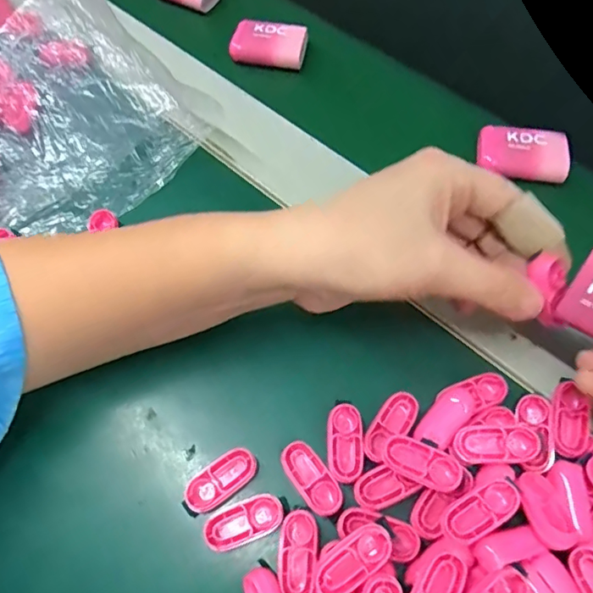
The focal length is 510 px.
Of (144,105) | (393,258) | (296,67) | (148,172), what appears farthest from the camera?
(296,67)

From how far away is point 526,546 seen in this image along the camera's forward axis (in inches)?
7.99

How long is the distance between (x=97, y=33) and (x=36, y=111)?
54 mm

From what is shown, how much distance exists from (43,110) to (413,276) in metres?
0.221

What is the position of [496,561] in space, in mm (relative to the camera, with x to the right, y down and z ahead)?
(77, 103, 197)

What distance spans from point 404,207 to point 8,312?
0.526 feet

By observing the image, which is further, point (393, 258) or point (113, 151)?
point (113, 151)

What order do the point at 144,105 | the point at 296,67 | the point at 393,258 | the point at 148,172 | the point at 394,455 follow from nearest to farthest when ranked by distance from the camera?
the point at 393,258
the point at 394,455
the point at 144,105
the point at 148,172
the point at 296,67

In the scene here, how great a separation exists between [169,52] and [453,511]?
33.3 cm

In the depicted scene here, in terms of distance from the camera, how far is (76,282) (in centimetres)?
20.2

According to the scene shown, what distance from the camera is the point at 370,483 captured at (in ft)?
0.734

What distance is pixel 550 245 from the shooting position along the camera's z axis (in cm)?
22.3

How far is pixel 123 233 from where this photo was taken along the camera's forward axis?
0.211 m

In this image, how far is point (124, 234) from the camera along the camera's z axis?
210 millimetres

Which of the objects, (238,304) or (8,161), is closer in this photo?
(238,304)

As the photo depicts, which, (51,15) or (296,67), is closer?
(51,15)

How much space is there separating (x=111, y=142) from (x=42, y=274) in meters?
0.111

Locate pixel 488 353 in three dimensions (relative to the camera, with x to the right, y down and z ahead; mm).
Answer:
(99, 29, 262)

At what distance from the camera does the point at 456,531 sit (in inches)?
8.06

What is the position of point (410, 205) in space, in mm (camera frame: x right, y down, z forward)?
(44, -35, 198)

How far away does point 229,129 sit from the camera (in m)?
0.295

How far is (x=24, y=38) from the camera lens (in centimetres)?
28.7

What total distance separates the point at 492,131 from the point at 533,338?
0.439 feet
